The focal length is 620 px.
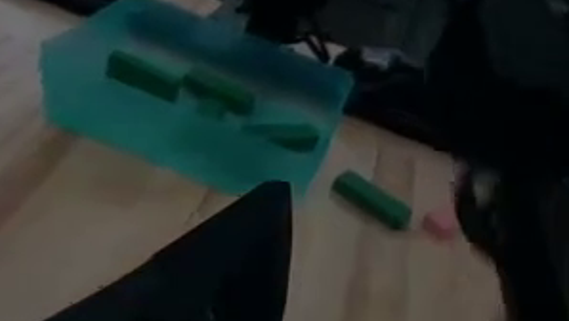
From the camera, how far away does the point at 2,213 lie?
1.557 feet

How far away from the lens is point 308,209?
1.874 ft

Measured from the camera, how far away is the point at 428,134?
0.723 meters

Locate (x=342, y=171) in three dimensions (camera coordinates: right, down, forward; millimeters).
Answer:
(61, 10, 635)

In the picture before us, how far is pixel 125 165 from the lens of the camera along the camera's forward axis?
549 millimetres

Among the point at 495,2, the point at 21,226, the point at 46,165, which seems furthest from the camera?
the point at 46,165

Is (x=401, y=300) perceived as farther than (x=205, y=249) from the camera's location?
Yes

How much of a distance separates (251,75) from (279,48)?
0.045m

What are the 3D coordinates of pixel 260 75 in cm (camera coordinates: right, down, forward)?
(-2.5, -9.6, 69.7)

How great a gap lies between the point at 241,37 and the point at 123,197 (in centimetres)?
25.0

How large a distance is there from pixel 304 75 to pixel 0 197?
0.321 metres

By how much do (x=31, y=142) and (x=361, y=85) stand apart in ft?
1.180

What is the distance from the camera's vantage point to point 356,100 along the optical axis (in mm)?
722

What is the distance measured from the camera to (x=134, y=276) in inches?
2.91

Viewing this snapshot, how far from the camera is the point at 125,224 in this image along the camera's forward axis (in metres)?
0.497

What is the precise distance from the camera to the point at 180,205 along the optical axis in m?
0.528

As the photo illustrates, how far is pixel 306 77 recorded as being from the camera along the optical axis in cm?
67.8

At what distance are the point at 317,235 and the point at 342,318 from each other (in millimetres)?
86

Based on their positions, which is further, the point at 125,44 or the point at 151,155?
the point at 125,44

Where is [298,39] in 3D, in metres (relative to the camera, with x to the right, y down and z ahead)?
(0.018, -0.141, 0.712)

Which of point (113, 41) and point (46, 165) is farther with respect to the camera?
point (113, 41)

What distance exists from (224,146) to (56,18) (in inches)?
12.38

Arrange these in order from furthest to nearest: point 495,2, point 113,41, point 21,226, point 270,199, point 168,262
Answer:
1. point 113,41
2. point 21,226
3. point 495,2
4. point 270,199
5. point 168,262
